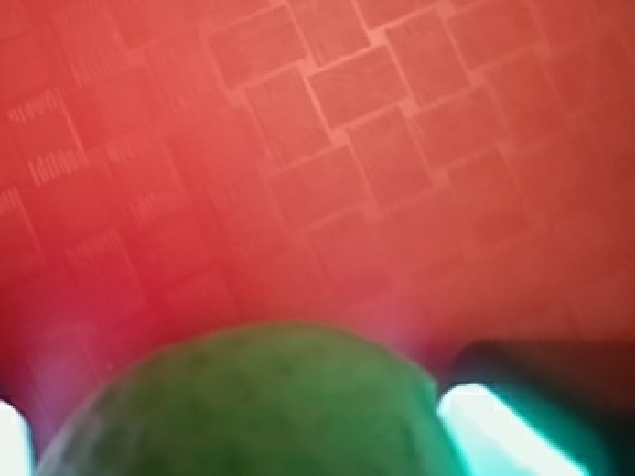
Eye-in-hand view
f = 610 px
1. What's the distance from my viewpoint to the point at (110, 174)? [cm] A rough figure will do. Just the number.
8
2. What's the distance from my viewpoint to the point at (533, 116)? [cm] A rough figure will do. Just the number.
9
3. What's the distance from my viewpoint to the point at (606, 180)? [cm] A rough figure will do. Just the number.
9
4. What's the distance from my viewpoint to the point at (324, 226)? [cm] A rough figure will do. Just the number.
9
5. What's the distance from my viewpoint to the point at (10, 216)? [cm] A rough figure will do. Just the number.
8
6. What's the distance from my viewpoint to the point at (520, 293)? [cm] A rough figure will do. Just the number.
9
